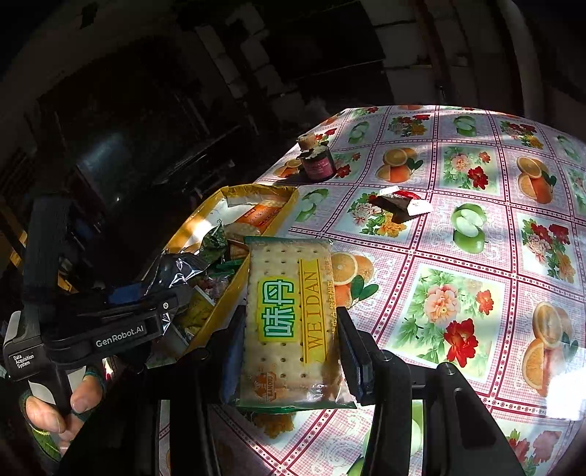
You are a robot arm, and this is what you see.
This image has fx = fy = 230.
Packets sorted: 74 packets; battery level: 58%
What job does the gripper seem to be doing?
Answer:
Moving a packet of crackers at the table.
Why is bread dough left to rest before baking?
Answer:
So the yeast can make it rise.
Give me the range from the camera to the cracker pack @ (289, 322). Measure in cm. Return JSON.
Answer:
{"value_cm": 10.8}
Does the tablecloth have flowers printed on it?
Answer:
Yes, it does.
camera to the spot at pixel (325, 286) distance pls
Measure in cm. Return JSON.
Answer:
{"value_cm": 12.1}
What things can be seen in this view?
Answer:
Wrapped crackers, a yellow box of packets, a small dark jar, a patterned tablecloth, a gripper and part of a hand.
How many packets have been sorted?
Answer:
74 packets have been sorted.
